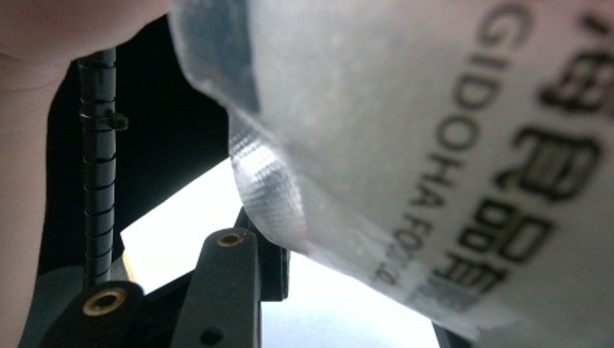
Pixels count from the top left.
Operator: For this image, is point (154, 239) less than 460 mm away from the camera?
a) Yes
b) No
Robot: a
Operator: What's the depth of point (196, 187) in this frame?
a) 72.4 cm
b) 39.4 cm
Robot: b
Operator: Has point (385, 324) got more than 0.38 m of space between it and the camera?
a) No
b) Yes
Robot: a
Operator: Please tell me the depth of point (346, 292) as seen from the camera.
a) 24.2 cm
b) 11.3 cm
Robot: a
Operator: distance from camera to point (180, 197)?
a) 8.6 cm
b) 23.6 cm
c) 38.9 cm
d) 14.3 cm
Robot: c
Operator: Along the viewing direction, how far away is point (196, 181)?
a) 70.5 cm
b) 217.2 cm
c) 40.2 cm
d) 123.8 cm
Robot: c
